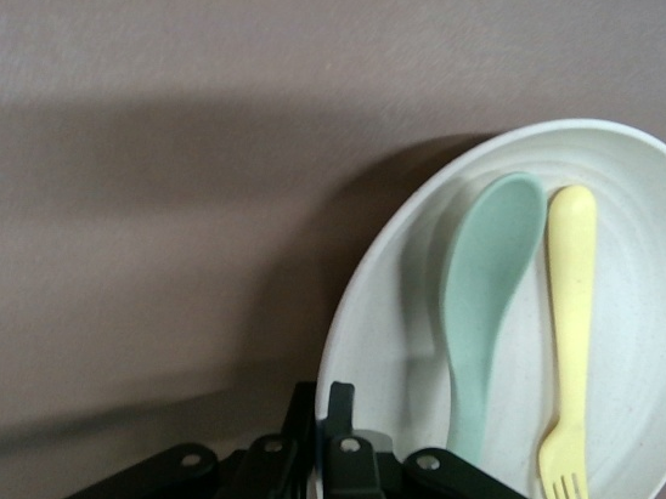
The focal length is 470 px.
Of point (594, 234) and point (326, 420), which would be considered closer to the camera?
point (326, 420)

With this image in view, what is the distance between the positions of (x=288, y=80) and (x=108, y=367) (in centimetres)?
9.9

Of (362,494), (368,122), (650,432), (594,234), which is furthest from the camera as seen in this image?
(650,432)

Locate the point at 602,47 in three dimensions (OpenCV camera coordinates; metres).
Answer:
(0.103, -0.077, 0.175)

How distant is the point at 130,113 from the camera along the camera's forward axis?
0.413 ft

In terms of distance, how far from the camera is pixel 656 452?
21.1 centimetres

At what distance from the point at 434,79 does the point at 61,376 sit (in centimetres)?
14.5

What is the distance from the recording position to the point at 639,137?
0.158 m

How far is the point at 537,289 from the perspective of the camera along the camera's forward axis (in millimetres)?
185

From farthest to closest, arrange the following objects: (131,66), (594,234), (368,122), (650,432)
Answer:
(650,432) > (594,234) > (368,122) > (131,66)

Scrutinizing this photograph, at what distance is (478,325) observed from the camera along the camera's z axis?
0.167 m

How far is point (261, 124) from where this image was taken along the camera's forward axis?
138mm

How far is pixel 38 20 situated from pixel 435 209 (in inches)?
4.75

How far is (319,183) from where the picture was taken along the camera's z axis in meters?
0.149

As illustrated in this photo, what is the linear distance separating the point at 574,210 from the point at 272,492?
14.3cm

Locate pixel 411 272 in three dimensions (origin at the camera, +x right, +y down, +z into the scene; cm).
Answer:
(2.7, 0.8, 16.2)

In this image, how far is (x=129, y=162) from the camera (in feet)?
0.422

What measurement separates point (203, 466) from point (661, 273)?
19.7 centimetres

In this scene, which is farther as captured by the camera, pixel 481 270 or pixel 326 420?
pixel 481 270

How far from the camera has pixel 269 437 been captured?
0.124 metres

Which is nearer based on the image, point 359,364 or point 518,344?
point 359,364

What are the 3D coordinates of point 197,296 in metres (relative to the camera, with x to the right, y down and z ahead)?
(-0.041, 0.014, 0.143)
